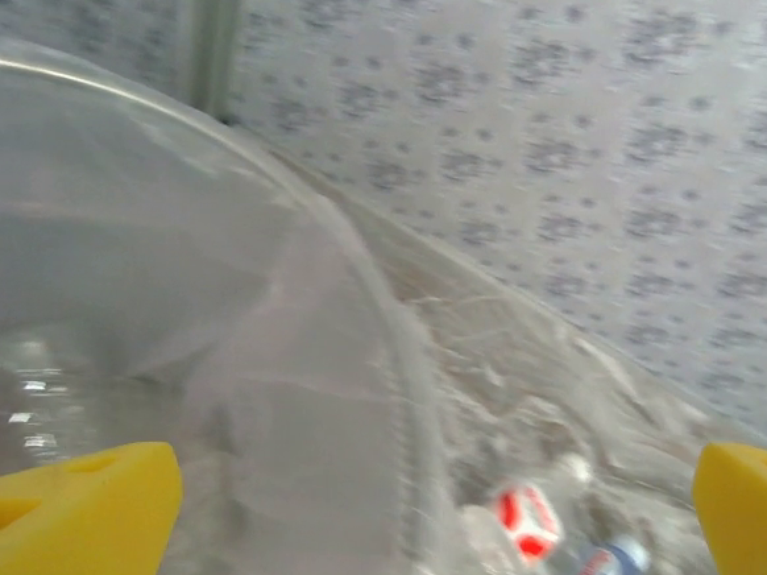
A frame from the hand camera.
Query: Lateral shift needed to align the end effector with the red-labelled bottle (centimeters)? Leave out the unit. Positive means right.
Result: 7.3
Query: Along the approach vector, what's the offset from the TCP to the red-labelled bottle (centimeters)? Leave out the unit.
Result: 21.3
